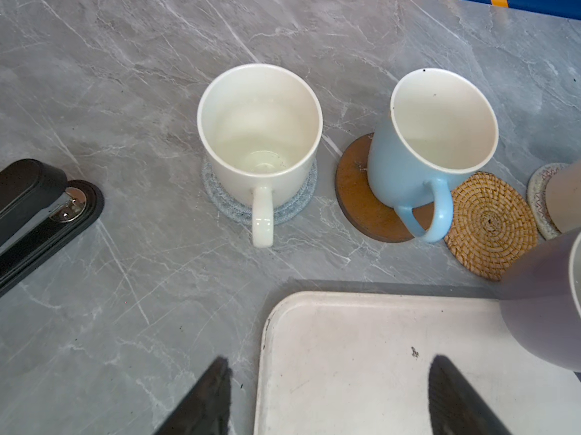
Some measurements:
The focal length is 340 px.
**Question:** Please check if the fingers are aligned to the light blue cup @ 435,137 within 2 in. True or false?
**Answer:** false

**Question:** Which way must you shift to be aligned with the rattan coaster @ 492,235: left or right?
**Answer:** right

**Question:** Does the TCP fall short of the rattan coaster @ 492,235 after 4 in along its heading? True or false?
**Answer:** true

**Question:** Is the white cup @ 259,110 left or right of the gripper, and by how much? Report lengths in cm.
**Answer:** left: 5.6 cm

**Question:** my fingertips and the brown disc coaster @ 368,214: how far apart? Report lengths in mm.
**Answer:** 228 mm

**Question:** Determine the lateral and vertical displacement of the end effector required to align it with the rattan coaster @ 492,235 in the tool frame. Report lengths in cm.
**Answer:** right: 16.5 cm; down: 10.7 cm

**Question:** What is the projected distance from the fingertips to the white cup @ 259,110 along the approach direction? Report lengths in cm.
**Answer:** 20.8 cm

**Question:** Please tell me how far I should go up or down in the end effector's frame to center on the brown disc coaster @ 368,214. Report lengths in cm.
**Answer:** down: 7.8 cm

